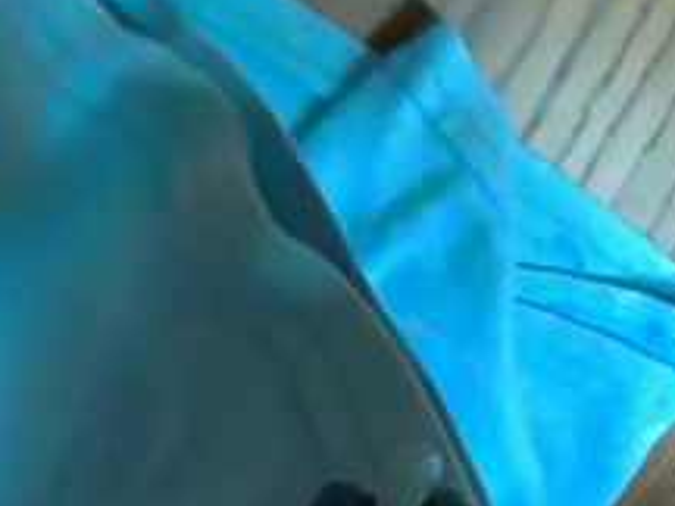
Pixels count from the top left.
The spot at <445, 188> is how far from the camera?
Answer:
20.8 centimetres
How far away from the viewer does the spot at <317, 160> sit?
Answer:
20.1 centimetres
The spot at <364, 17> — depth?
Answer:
20.1 centimetres
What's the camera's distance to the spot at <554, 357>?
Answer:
23.7 centimetres
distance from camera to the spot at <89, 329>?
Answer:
19.4 centimetres
